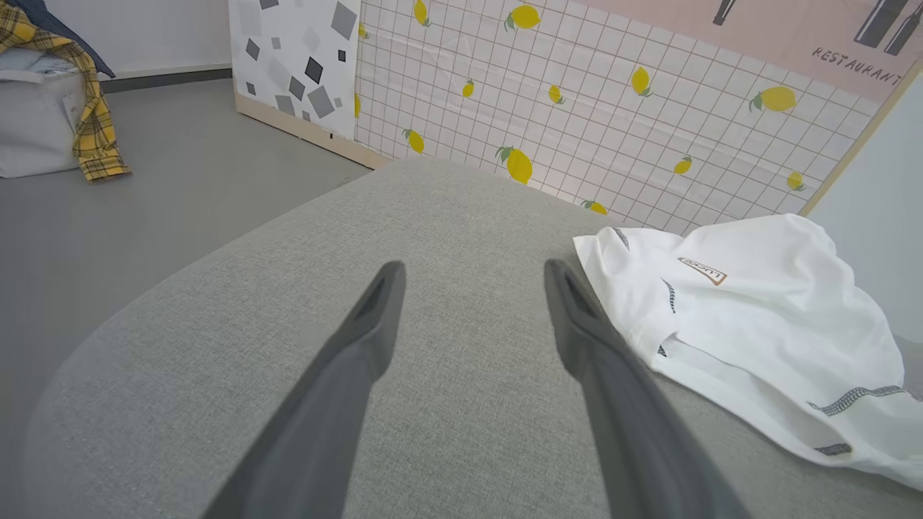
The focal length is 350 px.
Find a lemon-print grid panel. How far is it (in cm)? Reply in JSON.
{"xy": [614, 109], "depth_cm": 85.6}
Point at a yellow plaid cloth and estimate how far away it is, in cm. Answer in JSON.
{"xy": [86, 109], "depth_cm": 83.5}
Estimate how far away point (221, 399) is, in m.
0.198
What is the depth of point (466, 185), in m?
0.466
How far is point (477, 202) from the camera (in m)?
0.427
